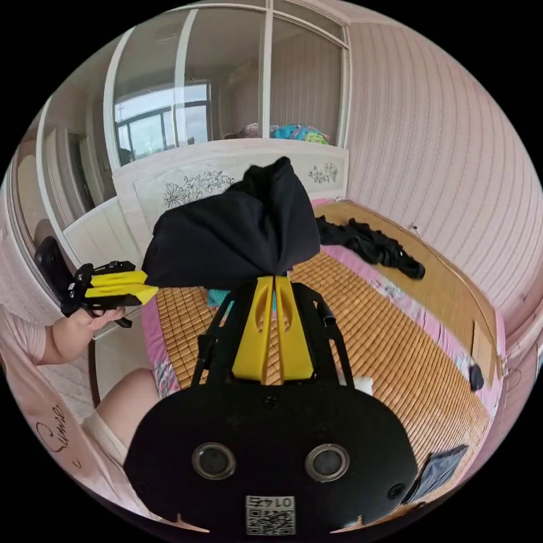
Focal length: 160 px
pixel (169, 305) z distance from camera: 0.533 m
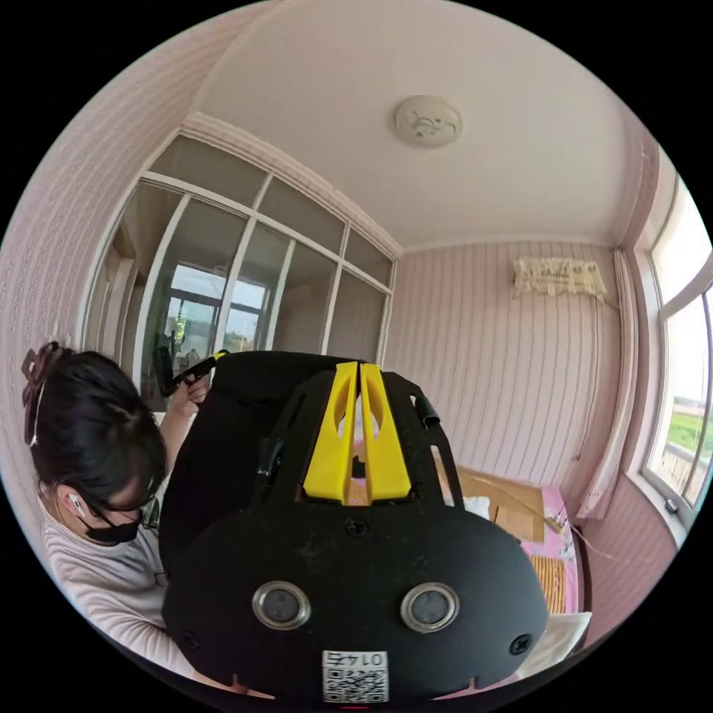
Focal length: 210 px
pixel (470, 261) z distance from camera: 2.083 m
